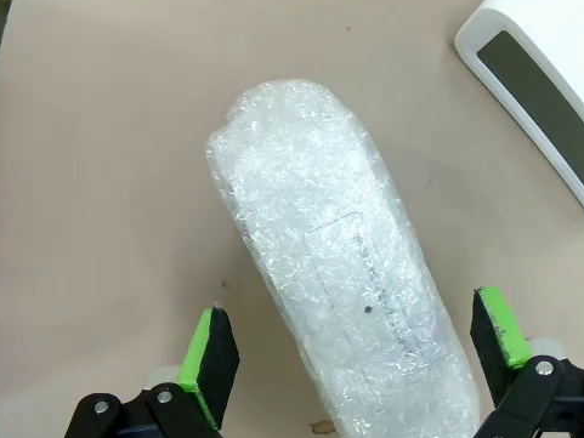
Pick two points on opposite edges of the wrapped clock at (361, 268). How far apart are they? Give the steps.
Physical span ≈ 5.4 cm
Opposite edges: (279, 309), (417, 241)
Span in pixels = √((417 - 279)² + (309 - 241)²) = 154 px
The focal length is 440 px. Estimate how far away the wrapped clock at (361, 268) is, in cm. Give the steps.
Depth = focal length · physical span / span in pixels = 440 · 5.4 / 154 = 15.4 cm
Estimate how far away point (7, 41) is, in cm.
22.4
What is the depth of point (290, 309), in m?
0.148
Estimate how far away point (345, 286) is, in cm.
14.5
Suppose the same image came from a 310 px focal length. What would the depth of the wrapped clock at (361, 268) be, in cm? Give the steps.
Depth = focal length · physical span / span in pixels = 310 · 5.4 / 154 = 10.9 cm
